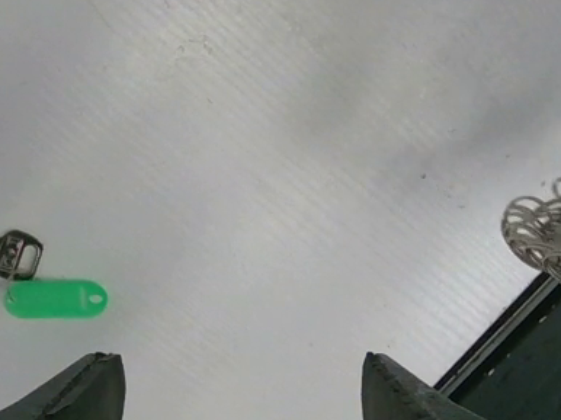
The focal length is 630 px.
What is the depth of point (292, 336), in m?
0.352
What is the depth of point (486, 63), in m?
0.317
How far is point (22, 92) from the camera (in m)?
0.282
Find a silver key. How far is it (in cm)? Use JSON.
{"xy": [0, 247], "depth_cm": 30.2}
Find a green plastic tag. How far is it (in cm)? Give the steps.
Position in the image: (39, 298)
Endpoints: (6, 298), (106, 298)
Apparent span = 106 - 6 = 100 px
Physical span ≈ 4.7 cm
Depth = focal length × physical span / apparent span = 630 × 4.7 / 100 = 29.6 cm
